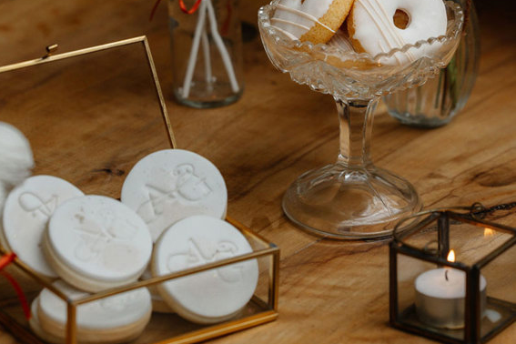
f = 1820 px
the glass vase near (464, 57) camera distance = 48.1 inches
the white iced biscuit near (94, 315) to the brass framed glass box near (95, 156) straight line = 5.6 inches
distance from the glass vase near (464, 57) to the point at (22, 223) = 15.1 inches
depth reading for the glass footed compote dish near (357, 102) = 42.8 inches
